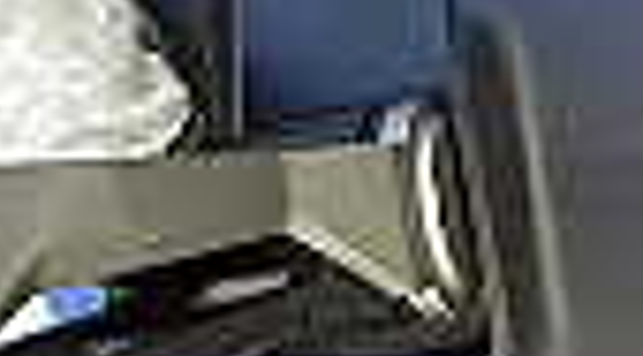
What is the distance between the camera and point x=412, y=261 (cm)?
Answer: About 32.0 centimetres.
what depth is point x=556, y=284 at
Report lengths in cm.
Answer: About 36.4 centimetres.
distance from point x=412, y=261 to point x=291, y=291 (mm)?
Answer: About 72 millimetres.
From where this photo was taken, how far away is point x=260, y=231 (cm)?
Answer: About 24.6 centimetres.
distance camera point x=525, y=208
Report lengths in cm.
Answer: About 37.2 centimetres.
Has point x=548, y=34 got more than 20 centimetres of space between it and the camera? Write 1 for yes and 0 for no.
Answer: 1
